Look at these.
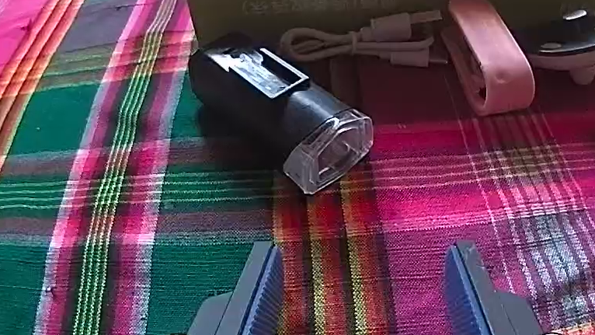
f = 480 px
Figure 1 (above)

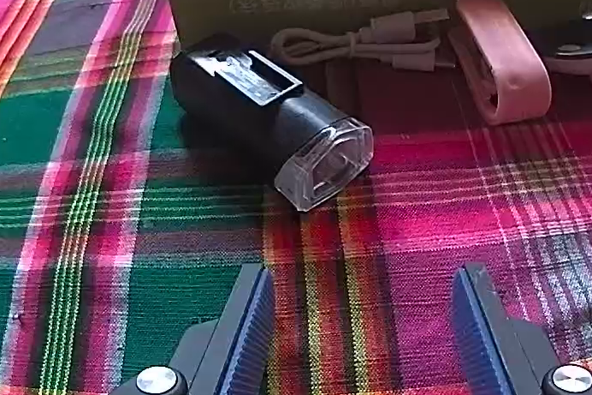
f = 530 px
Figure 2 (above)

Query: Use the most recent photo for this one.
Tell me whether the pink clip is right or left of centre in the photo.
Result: right
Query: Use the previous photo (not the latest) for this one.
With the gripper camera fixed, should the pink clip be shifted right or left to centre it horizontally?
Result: left
